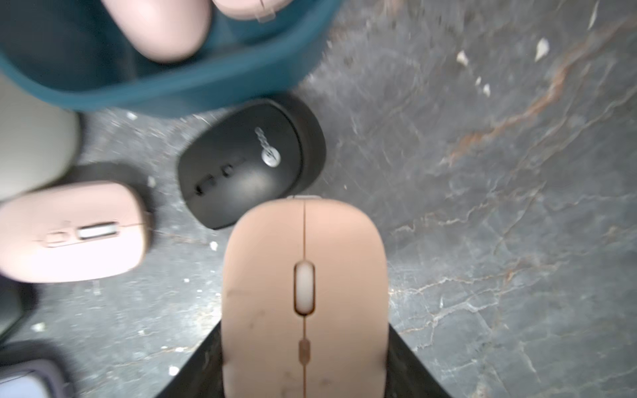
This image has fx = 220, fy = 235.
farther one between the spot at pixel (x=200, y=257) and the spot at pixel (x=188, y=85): The spot at pixel (x=200, y=257).
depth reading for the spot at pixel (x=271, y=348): 6.9 centimetres.
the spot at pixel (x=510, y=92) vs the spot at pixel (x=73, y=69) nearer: The spot at pixel (x=73, y=69).
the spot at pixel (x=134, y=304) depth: 16.8 centimetres.
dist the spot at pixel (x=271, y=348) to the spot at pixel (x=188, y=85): 9.4 centimetres.
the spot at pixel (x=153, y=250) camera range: 16.4 centimetres.
